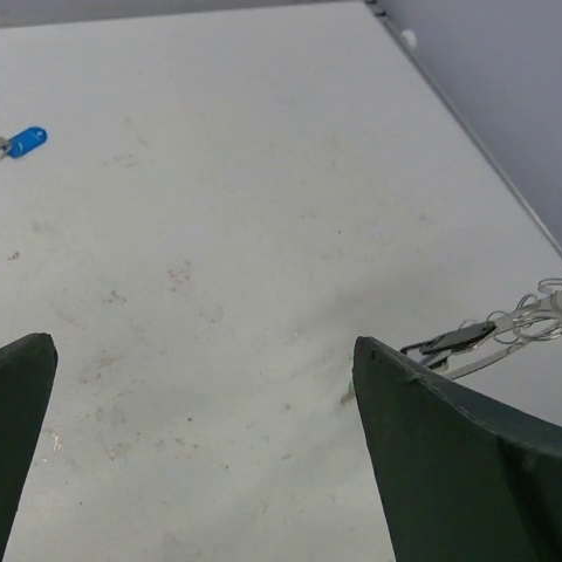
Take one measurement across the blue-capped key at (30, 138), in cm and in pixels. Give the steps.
Physical span ≈ 4.4 cm
Endpoints: (7, 152), (45, 130)
Span in pixels = sqrt((45 - 7)^2 + (152 - 130)^2) = 44 px
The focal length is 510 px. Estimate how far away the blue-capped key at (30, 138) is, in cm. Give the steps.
Distance from the camera = focal length * physical span / span in pixels = 510 * 4.4 / 44 = 51.0 cm
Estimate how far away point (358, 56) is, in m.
0.749
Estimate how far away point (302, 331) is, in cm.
50.8
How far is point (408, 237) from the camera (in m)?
0.612
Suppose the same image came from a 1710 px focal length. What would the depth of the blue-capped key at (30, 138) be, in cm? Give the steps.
Distance from the camera = focal length * physical span / span in pixels = 1710 * 4.4 / 44 = 171.0 cm
